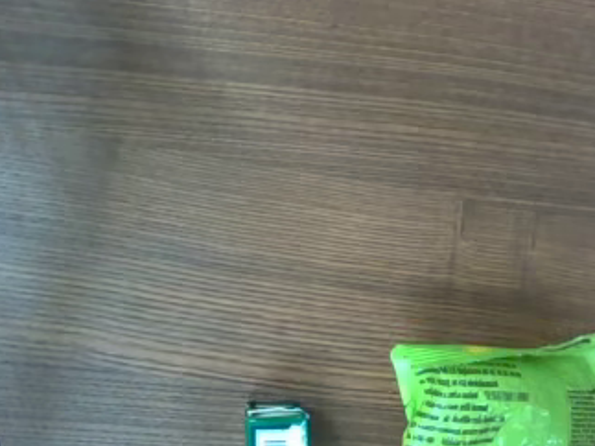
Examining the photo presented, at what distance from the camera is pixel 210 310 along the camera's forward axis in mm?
268

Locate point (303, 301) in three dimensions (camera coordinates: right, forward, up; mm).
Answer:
(3, 273, -36)

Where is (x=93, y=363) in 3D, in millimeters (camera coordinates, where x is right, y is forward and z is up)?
(-89, 260, -62)

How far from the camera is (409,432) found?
241mm

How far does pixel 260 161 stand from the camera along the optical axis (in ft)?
0.920

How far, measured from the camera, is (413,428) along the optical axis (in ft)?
0.787

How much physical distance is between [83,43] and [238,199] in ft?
0.339

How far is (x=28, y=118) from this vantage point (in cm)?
27.3

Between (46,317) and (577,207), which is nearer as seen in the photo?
(46,317)

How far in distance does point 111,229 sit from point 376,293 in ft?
0.407

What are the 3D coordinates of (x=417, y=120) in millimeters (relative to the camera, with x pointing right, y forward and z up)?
(58, 291, 49)

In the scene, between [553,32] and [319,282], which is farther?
[553,32]

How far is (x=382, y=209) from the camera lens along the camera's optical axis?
28.3cm

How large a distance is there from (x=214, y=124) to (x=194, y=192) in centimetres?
3.4

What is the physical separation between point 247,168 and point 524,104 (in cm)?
14.1

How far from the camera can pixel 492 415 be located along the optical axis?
0.238 m

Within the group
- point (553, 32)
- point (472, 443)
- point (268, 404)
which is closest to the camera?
point (472, 443)

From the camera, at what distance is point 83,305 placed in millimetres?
263

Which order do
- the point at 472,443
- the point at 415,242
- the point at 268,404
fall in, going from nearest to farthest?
the point at 472,443 → the point at 268,404 → the point at 415,242

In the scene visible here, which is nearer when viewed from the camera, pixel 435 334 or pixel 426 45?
pixel 435 334

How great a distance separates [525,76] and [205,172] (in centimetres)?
16.6

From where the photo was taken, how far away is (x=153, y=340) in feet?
0.865
